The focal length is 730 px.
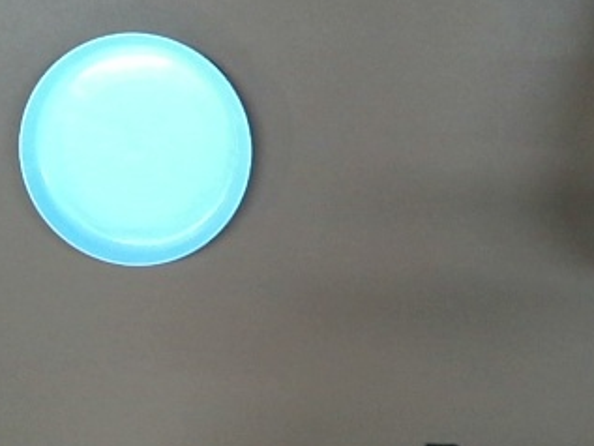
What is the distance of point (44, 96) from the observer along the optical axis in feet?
1.85

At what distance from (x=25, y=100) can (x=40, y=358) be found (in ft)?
0.72

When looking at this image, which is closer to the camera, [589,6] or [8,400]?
[589,6]

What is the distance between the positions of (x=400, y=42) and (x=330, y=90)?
0.07m

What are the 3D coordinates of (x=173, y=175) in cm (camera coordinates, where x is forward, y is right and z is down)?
(58.8, -10.1, -3.9)

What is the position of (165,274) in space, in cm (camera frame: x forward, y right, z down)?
(60.7, -11.1, 4.3)

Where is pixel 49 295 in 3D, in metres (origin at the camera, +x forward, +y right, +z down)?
(0.605, -0.210, 0.061)

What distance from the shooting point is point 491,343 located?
63.1 cm

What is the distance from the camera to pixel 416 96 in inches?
23.22

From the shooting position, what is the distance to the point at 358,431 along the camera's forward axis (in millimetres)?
640

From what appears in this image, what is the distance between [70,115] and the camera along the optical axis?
57.5cm

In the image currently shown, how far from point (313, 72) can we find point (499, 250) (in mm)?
214

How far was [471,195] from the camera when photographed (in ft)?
1.99

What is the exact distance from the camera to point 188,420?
0.63 metres

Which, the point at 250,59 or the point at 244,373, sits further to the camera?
the point at 244,373

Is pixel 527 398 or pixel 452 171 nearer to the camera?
pixel 452 171

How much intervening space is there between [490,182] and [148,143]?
281 mm

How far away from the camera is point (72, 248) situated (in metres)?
0.60

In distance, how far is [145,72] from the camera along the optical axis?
570 millimetres

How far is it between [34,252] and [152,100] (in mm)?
163

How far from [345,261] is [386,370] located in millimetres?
103
